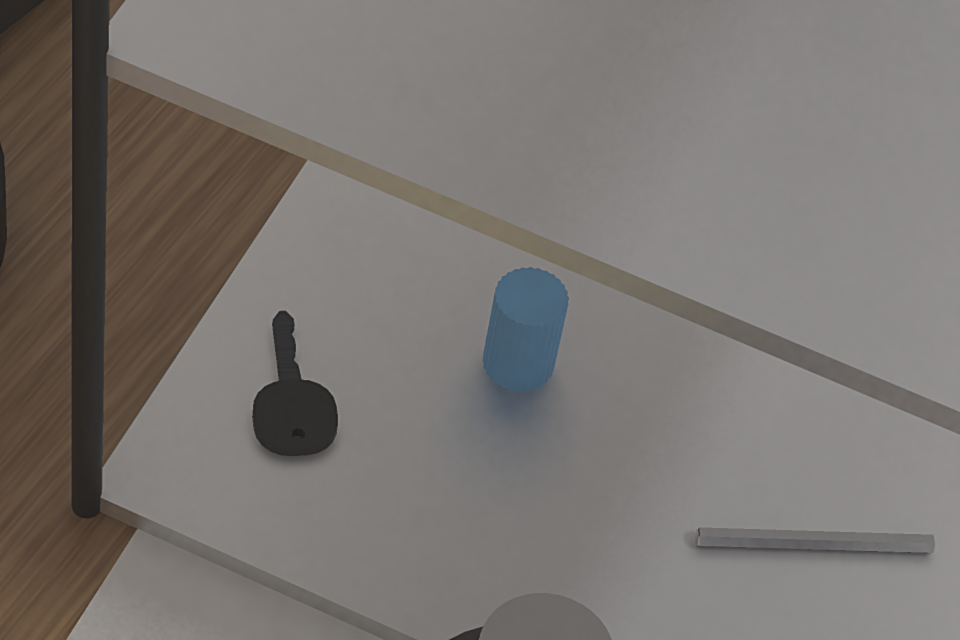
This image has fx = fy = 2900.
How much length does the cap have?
0.037 m

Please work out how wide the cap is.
0.020 m

